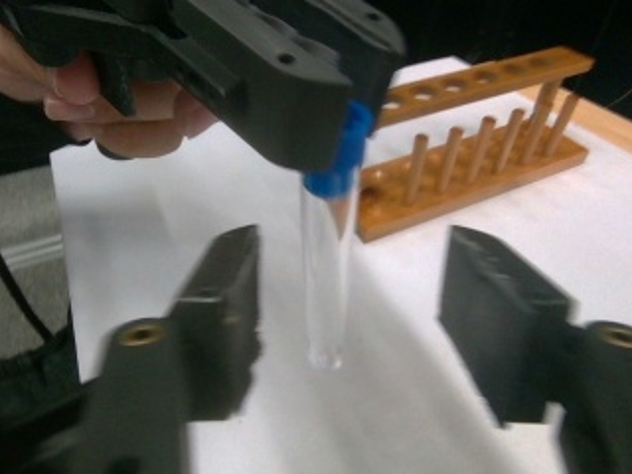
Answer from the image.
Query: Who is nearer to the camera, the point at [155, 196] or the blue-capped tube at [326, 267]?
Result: blue-capped tube at [326, 267]
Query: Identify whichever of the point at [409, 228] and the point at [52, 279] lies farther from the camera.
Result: point at [52, 279]
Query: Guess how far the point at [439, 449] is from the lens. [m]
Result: 0.220
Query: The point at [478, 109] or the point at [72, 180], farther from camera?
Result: point at [478, 109]
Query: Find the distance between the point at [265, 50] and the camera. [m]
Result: 0.072
